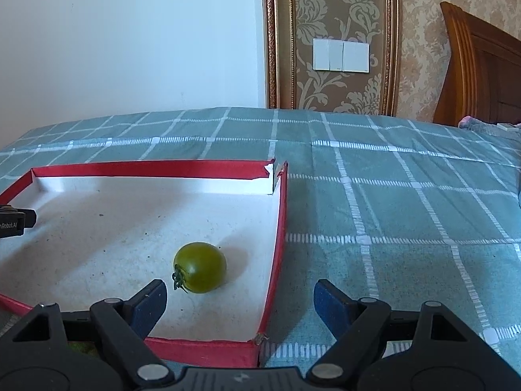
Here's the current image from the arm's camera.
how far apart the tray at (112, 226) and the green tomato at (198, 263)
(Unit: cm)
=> 12.6 centimetres.
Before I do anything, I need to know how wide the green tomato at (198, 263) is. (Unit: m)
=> 0.034 metres.
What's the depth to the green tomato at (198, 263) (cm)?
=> 18.6 centimetres.
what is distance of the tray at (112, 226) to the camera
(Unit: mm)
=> 265 millimetres.
